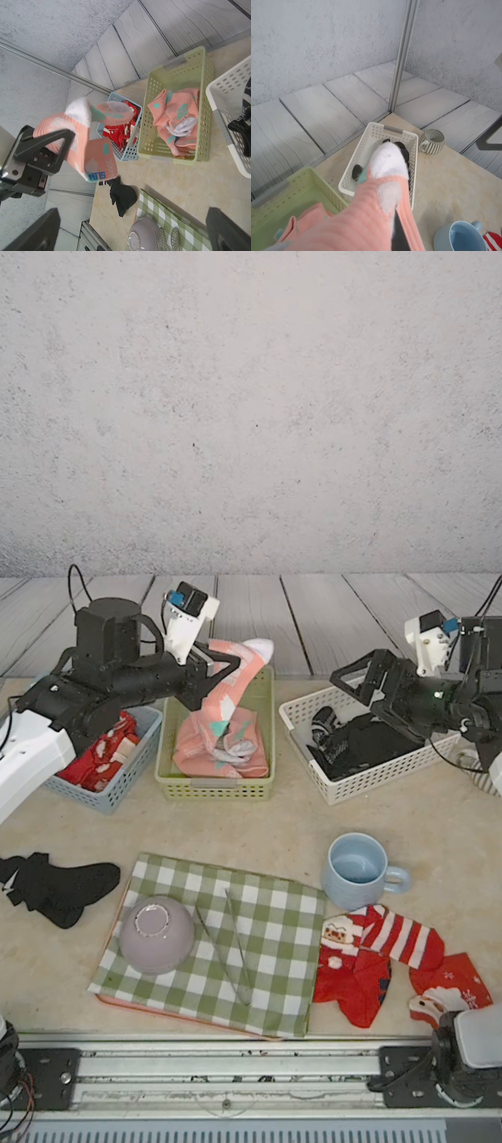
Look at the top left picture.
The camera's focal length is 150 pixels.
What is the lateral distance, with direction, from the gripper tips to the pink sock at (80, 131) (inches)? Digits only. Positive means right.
-3.0

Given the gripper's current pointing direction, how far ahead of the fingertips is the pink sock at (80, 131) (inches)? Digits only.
4.6

